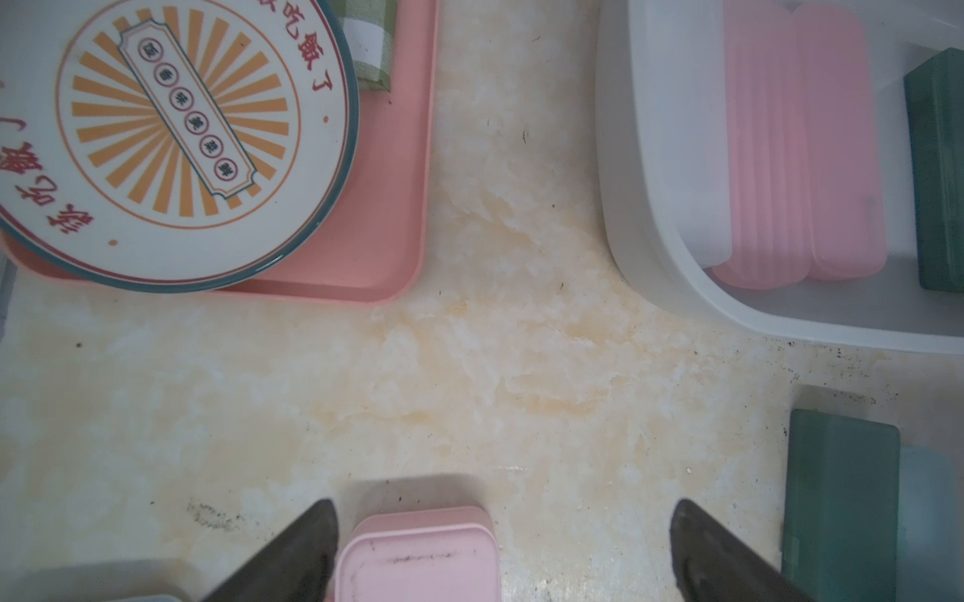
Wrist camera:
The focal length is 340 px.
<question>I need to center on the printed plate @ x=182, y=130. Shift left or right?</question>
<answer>left</answer>
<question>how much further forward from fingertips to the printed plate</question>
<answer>15.8 cm</answer>
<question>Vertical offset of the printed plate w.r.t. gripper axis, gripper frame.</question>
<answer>up by 9.0 cm</answer>
